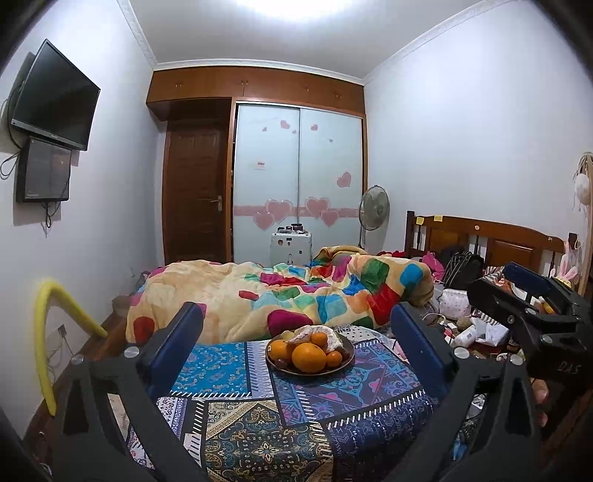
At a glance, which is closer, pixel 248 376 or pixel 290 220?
pixel 248 376

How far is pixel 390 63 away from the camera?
1.748m

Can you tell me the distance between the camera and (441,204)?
1480 mm

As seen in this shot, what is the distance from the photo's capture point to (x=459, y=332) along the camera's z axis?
781 millimetres

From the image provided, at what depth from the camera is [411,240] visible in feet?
5.953

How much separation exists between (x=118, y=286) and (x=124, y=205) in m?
0.744

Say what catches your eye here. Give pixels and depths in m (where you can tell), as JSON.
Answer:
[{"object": "patterned blue cloth", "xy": [333, 400], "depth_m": 0.321}, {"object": "wooden headboard", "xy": [493, 237], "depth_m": 1.028}, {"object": "brown plate", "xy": [346, 359], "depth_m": 0.424}, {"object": "yellow tube", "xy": [40, 333]}, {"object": "colourful patchwork blanket", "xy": [296, 296], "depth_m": 0.905}]

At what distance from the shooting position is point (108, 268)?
1.343m

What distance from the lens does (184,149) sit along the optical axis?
99.60 inches

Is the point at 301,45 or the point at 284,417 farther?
the point at 301,45

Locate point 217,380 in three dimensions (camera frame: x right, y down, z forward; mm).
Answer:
(-158, 279, 368)

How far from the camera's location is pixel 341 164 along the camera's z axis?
2.440 metres

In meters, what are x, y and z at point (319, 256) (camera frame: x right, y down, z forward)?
(0.147, 0.114, 1.509)

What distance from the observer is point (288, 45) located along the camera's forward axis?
1.685 m

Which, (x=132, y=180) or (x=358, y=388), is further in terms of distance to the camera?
(x=132, y=180)

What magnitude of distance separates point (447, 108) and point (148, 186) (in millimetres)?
3125

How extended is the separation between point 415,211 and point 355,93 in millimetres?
1674

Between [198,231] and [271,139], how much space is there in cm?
145.9
